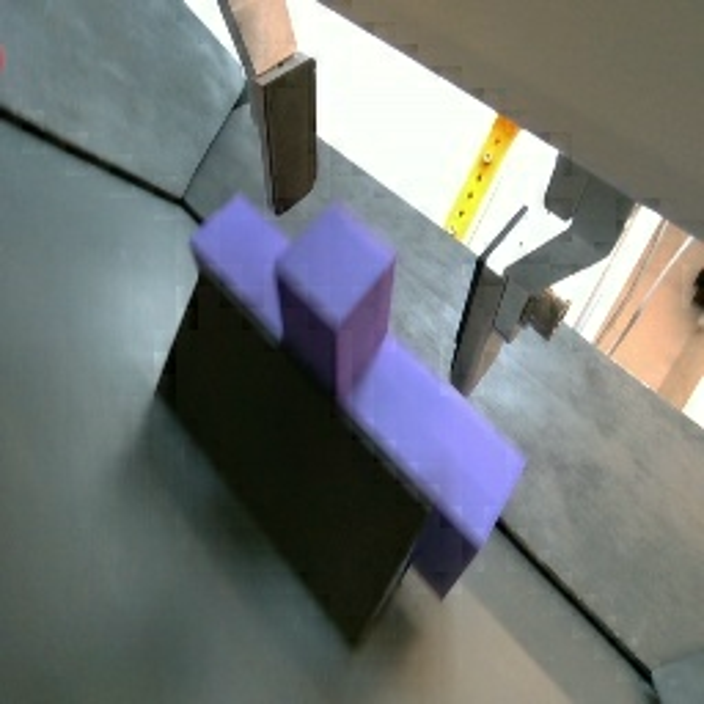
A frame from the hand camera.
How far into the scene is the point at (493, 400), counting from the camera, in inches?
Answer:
15.6 in
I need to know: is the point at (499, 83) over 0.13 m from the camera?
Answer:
No
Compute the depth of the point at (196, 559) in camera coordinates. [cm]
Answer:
13.7 cm
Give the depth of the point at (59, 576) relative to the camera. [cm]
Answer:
10.6 cm
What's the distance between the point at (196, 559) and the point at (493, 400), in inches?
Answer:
12.6 in
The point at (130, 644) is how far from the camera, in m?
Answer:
0.105 m
